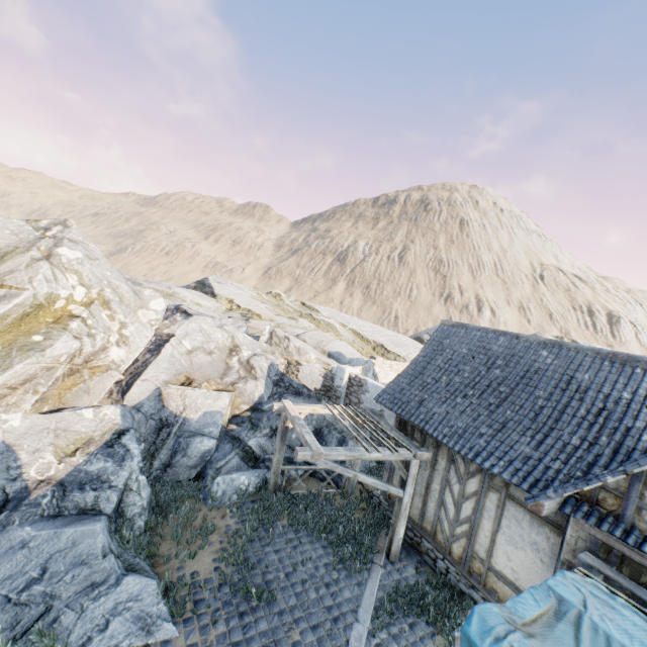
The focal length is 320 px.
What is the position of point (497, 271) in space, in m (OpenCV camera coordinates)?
(37.60, -11.23, 69.75)

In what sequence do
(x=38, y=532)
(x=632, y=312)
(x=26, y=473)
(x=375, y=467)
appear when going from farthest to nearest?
(x=632, y=312) > (x=375, y=467) > (x=26, y=473) > (x=38, y=532)

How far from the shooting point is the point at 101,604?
5840mm

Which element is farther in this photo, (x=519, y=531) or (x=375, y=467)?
(x=375, y=467)

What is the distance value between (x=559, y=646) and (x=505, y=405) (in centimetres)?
520

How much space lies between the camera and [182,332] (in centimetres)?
1346

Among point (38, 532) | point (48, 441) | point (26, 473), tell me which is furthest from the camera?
point (48, 441)

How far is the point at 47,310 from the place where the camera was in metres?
10.4

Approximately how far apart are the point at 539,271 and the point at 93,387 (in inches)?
3344

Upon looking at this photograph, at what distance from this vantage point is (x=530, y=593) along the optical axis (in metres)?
4.31

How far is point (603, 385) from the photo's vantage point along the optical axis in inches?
285

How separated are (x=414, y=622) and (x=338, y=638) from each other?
1.81 meters

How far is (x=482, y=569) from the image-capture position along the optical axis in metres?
7.58

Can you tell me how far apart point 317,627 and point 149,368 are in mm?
9215

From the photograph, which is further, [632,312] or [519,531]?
[632,312]

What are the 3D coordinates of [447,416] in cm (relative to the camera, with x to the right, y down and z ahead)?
(337, 252, 880)

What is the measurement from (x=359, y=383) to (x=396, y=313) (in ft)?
150

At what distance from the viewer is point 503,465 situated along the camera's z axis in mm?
7125

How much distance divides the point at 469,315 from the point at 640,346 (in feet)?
95.2

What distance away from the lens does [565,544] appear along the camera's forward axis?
5922 mm

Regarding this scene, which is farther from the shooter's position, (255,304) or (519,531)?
(255,304)

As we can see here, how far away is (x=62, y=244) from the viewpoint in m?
11.7

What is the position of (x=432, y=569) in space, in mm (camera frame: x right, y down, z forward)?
(2840, 6432, 8453)
